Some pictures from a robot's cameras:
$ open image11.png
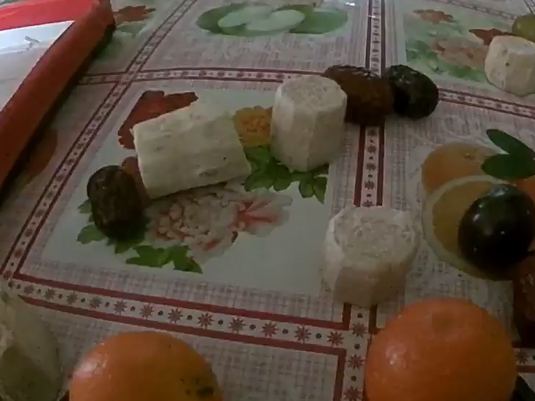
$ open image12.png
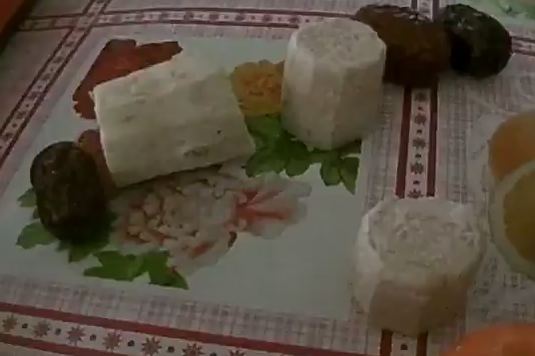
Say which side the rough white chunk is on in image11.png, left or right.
right

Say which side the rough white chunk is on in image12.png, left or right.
right

